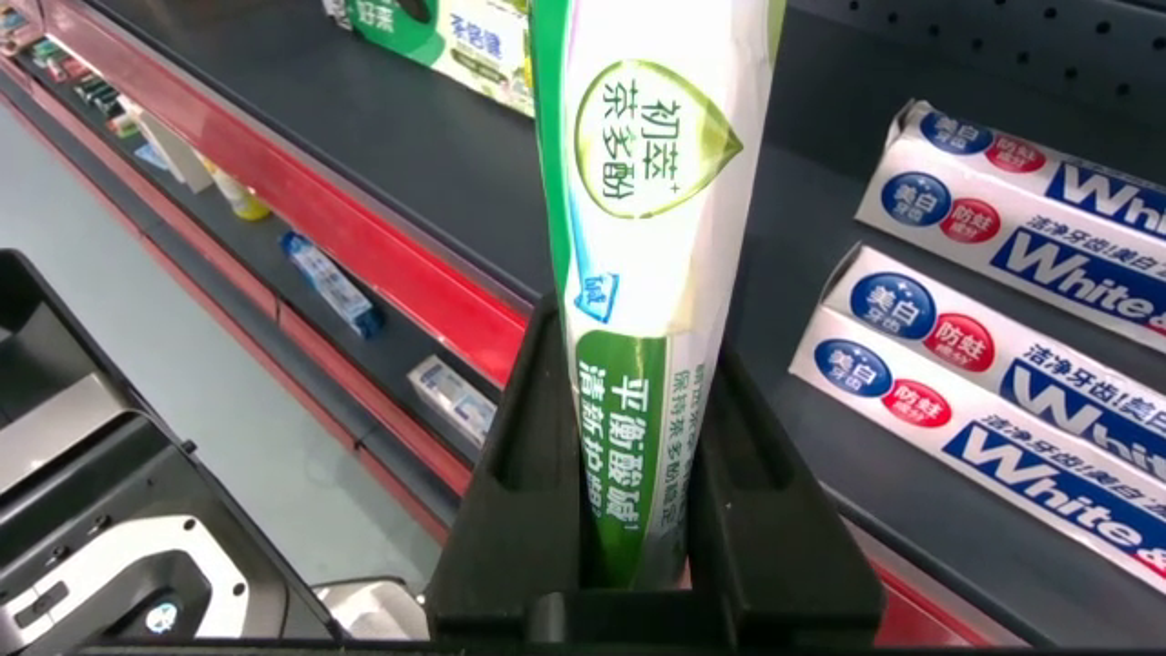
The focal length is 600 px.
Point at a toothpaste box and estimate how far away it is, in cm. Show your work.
Pixel: (1026, 212)
Opposite edges: (1010, 284), (1062, 154)
Size in the image = sqrt((1062 - 1010)**2 + (284 - 154)**2) = 140 px
True size ~ 5.4 cm
Distance from the camera = focal length * true size / size in the image = 600 * 5.4 / 140 = 23.1 cm
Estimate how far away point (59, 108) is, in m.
1.253
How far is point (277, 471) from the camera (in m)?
1.355
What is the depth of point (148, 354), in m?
1.551
